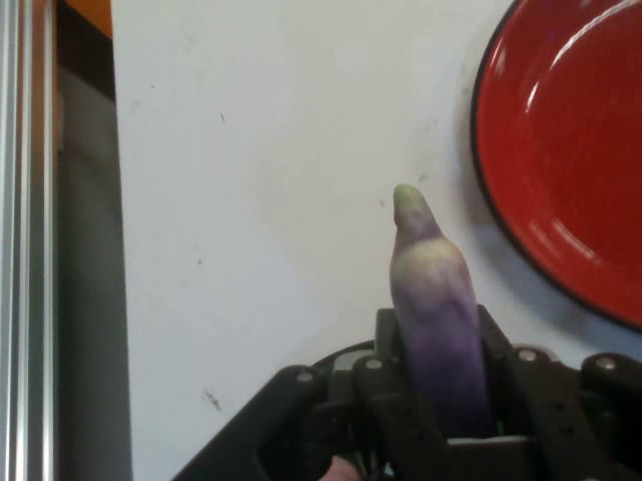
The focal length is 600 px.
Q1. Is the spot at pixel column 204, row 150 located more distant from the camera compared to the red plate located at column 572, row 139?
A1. yes

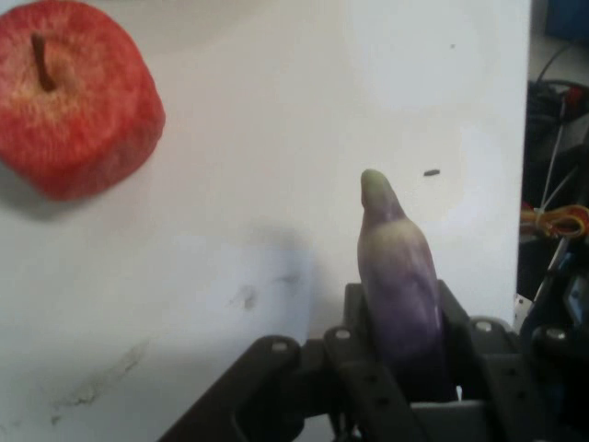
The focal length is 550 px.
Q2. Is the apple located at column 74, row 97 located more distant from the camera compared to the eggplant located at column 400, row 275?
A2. yes

